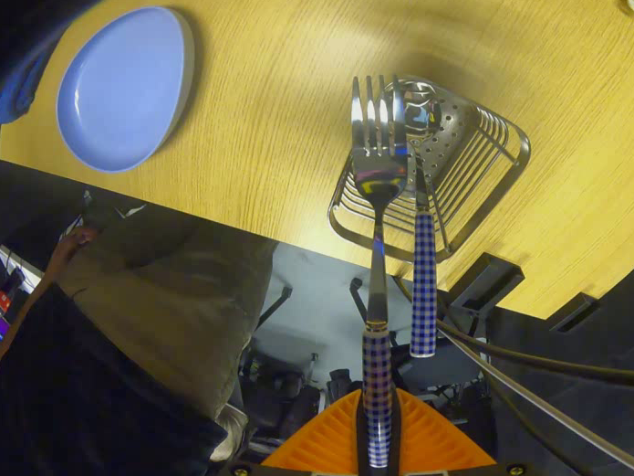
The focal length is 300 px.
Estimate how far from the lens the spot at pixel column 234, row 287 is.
about 45.7cm
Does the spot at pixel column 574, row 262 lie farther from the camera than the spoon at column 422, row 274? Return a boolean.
true
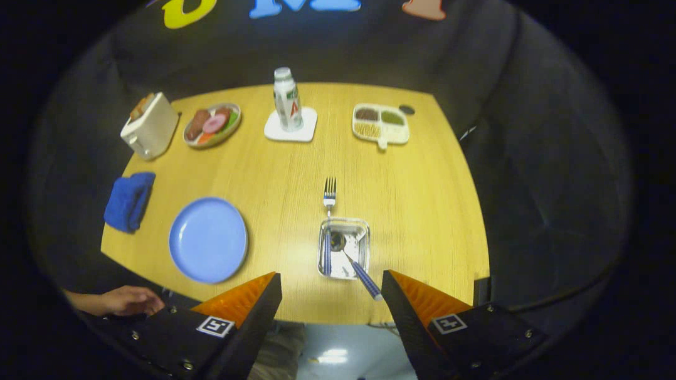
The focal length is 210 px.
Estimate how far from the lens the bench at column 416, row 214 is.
about 40.2cm
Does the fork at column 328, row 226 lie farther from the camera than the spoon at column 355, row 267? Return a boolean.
true
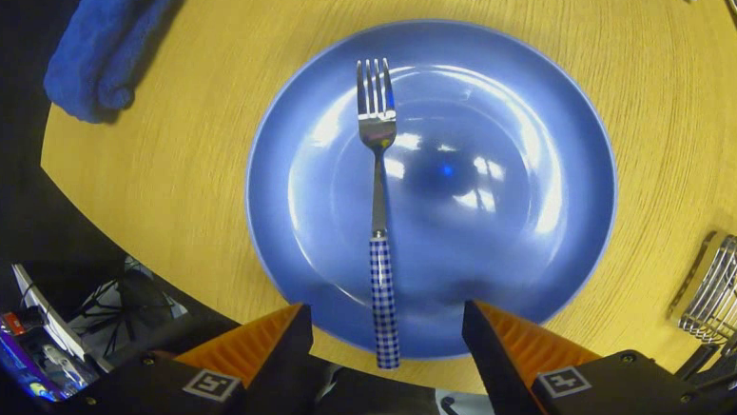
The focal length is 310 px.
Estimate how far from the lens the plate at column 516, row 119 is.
about 15.4cm
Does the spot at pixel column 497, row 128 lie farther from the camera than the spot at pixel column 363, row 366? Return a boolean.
false
